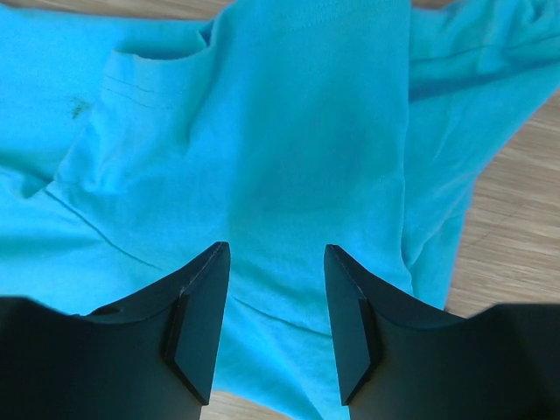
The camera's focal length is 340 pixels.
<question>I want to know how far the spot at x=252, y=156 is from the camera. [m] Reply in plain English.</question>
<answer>I'd estimate 0.170 metres.</answer>
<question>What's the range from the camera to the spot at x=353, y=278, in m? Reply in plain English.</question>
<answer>I'd estimate 0.100 metres.</answer>
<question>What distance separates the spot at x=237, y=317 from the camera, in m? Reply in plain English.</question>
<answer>It's about 0.201 metres away.</answer>
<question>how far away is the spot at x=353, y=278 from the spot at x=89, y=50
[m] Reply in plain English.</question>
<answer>My estimate is 0.166 metres.</answer>
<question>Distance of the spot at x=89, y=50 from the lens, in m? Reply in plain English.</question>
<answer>It's roughly 0.167 metres from the lens.</answer>
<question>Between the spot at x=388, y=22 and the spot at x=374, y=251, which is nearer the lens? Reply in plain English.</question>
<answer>Going with the spot at x=388, y=22.</answer>
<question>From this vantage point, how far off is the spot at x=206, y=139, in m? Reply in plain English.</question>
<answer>0.168 metres from the camera.</answer>
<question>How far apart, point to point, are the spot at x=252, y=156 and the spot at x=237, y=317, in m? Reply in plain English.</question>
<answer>Just about 0.095 metres.</answer>
